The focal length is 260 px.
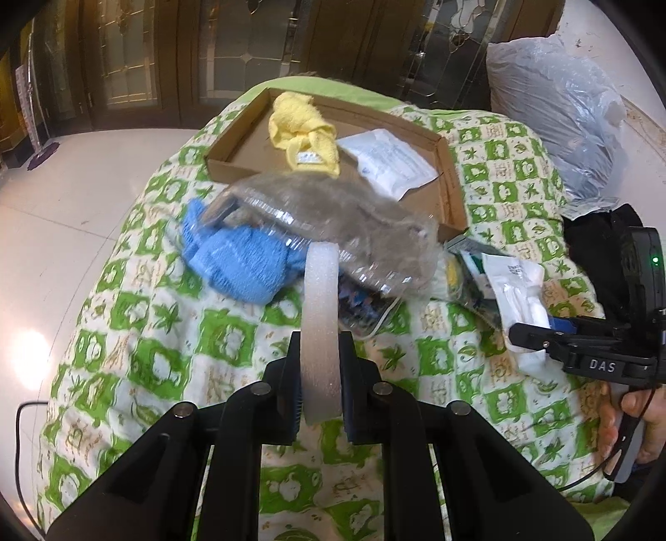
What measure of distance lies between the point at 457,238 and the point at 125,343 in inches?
12.62

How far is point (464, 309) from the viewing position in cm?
24.8

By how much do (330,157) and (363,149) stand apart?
0.050 metres

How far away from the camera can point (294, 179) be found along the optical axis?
16.9 centimetres

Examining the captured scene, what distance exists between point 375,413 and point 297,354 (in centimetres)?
4.1

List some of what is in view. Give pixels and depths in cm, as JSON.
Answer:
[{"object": "foam sheet", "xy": [319, 328], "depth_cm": 10.4}]

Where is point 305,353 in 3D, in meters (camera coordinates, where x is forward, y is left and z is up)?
(0.097, 0.006, -0.031)

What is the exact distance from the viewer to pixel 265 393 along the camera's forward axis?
7.4 centimetres

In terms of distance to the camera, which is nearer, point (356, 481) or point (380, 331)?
point (356, 481)

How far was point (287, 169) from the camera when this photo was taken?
279 mm

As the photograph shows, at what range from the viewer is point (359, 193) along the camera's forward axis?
0.640ft

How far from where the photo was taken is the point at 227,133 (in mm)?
252

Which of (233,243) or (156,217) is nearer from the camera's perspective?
(233,243)

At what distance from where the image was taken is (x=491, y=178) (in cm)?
31.9

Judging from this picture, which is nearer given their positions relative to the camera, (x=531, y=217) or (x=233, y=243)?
(x=233, y=243)

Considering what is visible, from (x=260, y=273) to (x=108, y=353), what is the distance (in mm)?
136

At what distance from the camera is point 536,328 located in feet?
0.470

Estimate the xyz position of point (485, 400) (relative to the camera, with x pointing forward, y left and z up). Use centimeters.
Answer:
(19.5, -16.1, -12.4)
